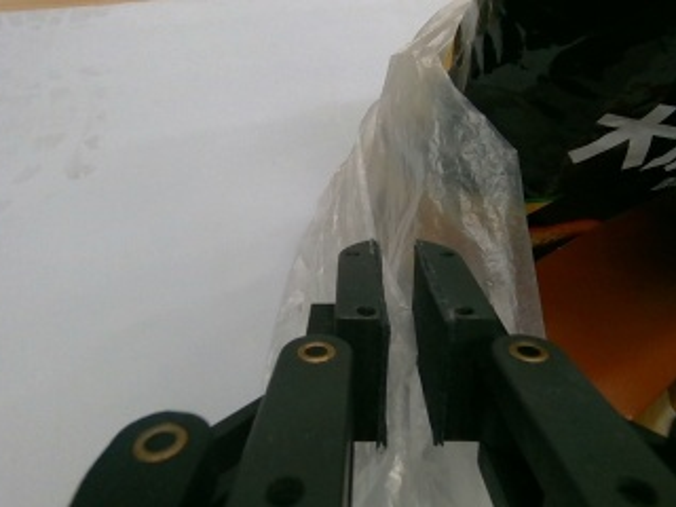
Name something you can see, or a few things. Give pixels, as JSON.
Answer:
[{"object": "thin clear plastic bag", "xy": [451, 180]}]

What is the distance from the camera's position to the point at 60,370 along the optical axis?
15.9 centimetres

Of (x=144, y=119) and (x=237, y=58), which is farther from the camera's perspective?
(x=237, y=58)

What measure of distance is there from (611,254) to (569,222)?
0.66 inches

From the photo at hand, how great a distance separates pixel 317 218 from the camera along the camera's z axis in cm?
21.2

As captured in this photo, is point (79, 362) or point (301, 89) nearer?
point (79, 362)

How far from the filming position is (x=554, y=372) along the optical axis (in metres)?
0.065

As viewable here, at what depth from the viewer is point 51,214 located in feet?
0.668

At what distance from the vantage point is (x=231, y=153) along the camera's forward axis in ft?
0.792

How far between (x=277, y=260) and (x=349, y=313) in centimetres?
12.2

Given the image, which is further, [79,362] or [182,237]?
[182,237]

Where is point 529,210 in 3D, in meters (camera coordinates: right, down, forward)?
(0.061, -0.014, 0.146)

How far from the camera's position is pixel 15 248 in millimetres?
191

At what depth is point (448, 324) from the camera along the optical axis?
0.076 meters

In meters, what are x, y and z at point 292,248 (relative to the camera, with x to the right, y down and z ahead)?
(-0.020, -0.002, 0.204)

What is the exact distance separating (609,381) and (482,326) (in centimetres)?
6.7

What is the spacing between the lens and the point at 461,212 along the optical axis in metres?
0.111

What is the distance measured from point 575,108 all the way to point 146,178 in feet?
0.617
